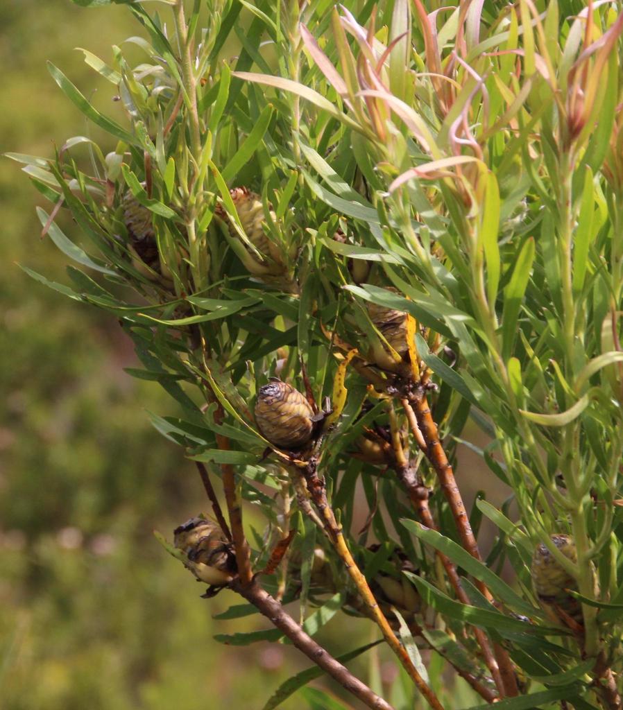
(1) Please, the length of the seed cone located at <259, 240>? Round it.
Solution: close to 4 centimetres
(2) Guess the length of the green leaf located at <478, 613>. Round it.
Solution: It measures roughly 5 centimetres.
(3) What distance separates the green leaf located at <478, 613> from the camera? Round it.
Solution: Around 40 centimetres.
